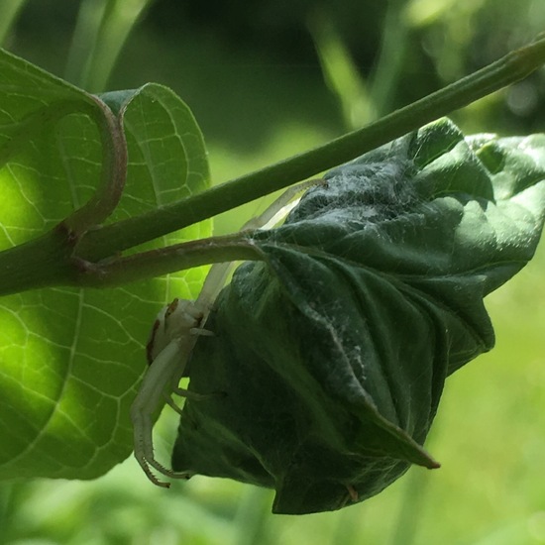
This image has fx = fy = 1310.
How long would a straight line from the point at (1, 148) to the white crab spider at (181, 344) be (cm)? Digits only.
2.3

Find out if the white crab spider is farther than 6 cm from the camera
yep

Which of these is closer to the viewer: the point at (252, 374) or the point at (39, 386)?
point at (252, 374)

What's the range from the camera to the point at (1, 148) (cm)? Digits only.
10.7

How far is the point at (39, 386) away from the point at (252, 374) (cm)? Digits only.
3.3

